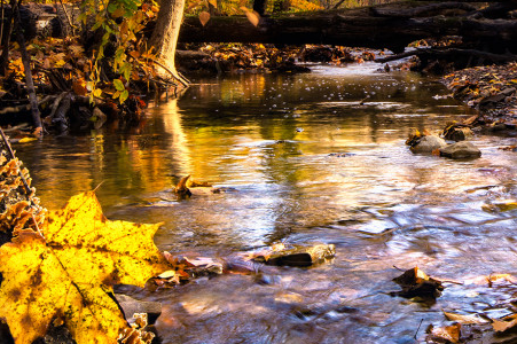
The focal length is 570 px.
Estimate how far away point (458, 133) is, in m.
6.137
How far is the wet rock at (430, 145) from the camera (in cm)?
563.7
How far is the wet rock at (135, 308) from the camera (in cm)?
229.1
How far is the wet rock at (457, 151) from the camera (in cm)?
524.6
